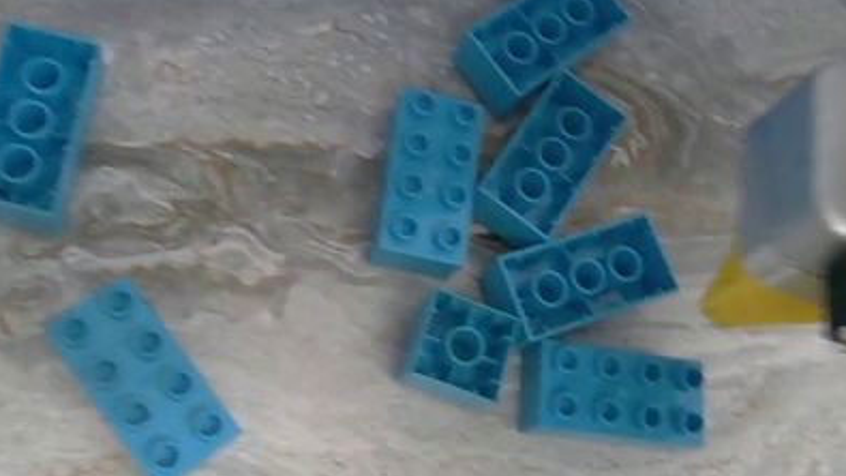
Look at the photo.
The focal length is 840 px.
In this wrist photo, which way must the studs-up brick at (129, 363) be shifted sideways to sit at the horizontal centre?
right

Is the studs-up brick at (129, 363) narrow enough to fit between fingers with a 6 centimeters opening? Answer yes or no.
yes

